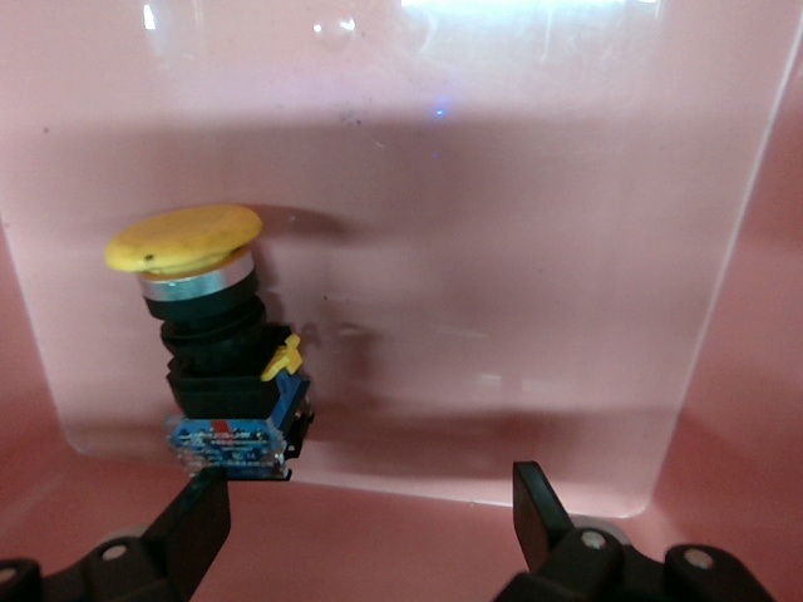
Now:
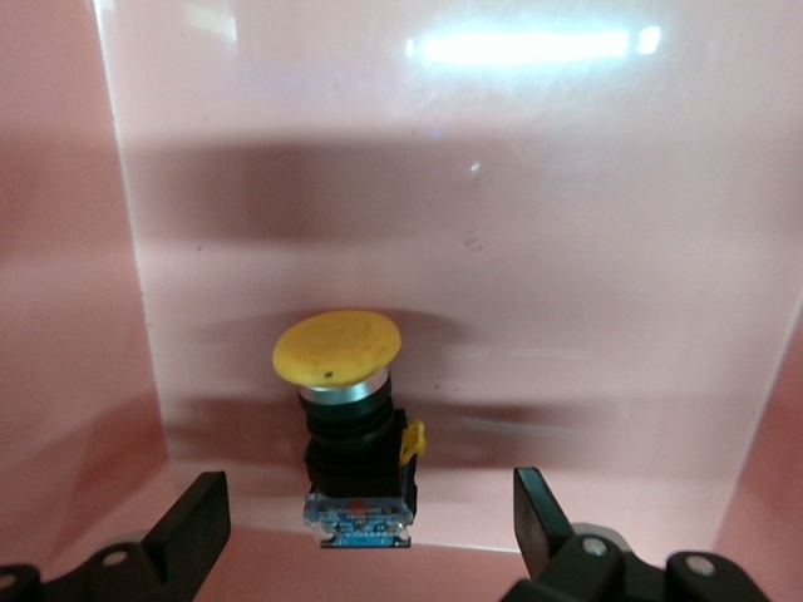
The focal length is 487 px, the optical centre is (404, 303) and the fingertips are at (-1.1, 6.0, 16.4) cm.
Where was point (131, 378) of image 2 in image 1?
out of view
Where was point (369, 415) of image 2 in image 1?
[220, 318]
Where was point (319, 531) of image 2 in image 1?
[185, 459]
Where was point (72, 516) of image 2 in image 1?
out of view
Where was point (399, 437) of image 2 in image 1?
[271, 351]
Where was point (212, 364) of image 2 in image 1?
[81, 273]
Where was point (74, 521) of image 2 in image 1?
out of view
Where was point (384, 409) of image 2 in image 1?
[244, 314]
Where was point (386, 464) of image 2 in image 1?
[247, 378]
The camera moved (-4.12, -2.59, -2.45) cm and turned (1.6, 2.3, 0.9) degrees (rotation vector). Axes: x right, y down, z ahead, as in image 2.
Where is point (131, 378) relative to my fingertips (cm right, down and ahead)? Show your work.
In image 1: out of view, so can't triangulate
Depth ~ 16.9 cm
Right of the camera = (x - centre x) * depth / focal length = (131 - 404) * 16.9 / 487 = -9.5 cm
Down from the camera = (y - centre y) * depth / focal length = (378 - 303) * 16.9 / 487 = 2.6 cm
Offset = (right, down, depth) - fingertips = (-9.5, 2.6, 16.9) - (-1.1, 6.0, 16.4) = (-8.4, -3.4, 0.5) cm
If I closed now, would that point be between the fingertips? no
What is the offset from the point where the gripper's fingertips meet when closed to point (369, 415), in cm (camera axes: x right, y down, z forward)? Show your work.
In image 1: (220, 318)
Lens distortion: small
Corrected for the turn = (220, 318) rotated by (-1.6, -2.3, -0.9) degrees = (197, 335)
Disparity in x = 197 - 369 = -172 px
Pixels from centre = 197 - 404 = -207 px
Depth = (focal length * move right - pixels from centre * move ahead) / disparity = (487 * (-4.12) - (-207) * (-2.45)) / (-172) = (-2006.44 - 507.15) / (-172) = -2513.59 / (-172) = 14.6 cm
Right of the camera = (x - centre x) * depth / focal length = (369 - 404) * 14.6 / 487 = -1.0 cm
Down from the camera = (y - centre y) * depth / focal length = (415 - 303) * 14.6 / 487 = 3.4 cm
Offset = (right, down, depth) - fingertips = (-1.0, 3.4, 14.6) - (-1.1, 6.0, 16.4) = (0.1, -2.6, -1.8) cm
If I closed now, would that point be between the fingertips? no
